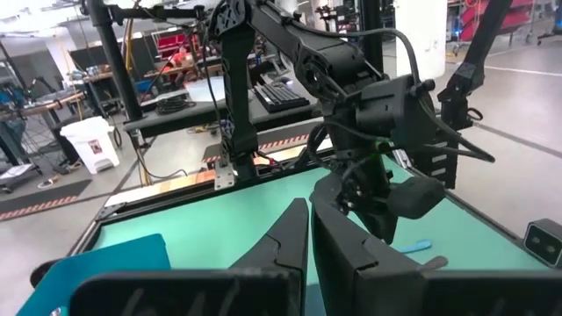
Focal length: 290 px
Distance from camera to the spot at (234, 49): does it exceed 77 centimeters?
No
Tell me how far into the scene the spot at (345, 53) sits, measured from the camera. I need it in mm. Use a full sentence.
The distance between the lens and the spot at (345, 53) is 343 millimeters.
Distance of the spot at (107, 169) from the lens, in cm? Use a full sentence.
Relative to the camera, the spot at (107, 169) sits at a depth of 346.3 centimeters.
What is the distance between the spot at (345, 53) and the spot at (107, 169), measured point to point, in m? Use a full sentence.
Measured point to point, the spot at (345, 53) and the spot at (107, 169) are 3.843 meters apart.
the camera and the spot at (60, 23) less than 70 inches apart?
No
